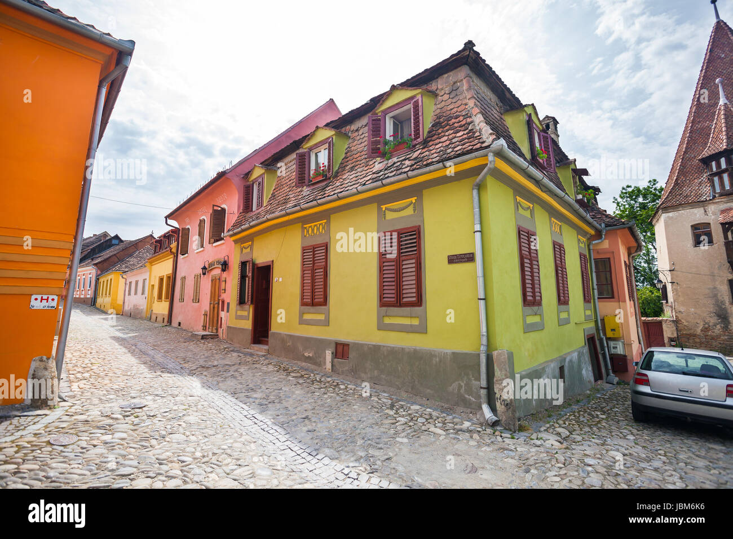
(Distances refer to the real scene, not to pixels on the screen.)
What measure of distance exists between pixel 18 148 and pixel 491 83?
30.4ft

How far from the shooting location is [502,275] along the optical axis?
5812 mm

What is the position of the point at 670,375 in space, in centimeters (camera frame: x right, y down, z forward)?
(565, 198, 592)

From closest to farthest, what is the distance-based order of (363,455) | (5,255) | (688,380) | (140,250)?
(363,455) → (5,255) → (688,380) → (140,250)

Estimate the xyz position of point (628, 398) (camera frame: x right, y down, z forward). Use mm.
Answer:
(7083, 3492, 8594)

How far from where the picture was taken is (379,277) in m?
7.22

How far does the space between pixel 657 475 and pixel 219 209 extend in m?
15.9

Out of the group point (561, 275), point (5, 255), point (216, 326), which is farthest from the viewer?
point (216, 326)

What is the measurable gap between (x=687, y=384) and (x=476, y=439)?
4.29 metres

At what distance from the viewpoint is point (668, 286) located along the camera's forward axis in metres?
23.2

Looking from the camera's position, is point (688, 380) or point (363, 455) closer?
point (363, 455)

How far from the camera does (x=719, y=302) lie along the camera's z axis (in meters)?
20.5

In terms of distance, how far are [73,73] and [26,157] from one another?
1.70m

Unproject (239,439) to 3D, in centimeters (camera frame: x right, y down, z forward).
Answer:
(-167, 224, 420)

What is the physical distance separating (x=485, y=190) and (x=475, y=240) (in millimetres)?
927

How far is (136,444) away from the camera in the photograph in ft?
12.6

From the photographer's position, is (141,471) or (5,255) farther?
(5,255)

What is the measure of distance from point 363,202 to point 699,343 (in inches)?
1036

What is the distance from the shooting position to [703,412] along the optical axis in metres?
5.40

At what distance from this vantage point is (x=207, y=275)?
15219 mm

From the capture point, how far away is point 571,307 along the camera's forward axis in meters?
9.30

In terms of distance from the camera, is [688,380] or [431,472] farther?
[688,380]

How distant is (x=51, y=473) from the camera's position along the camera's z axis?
3094mm
